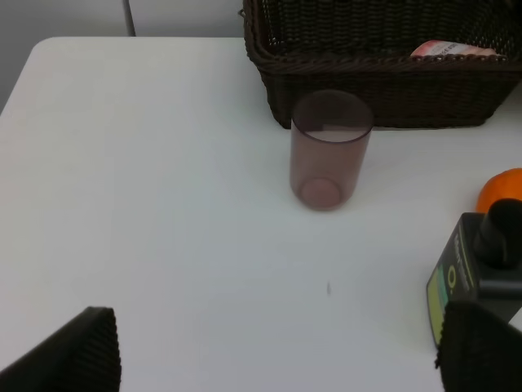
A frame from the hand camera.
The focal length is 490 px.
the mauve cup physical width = 6 cm
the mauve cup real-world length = 11 cm
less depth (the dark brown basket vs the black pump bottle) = the black pump bottle
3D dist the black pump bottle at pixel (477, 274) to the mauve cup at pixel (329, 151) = 15 cm
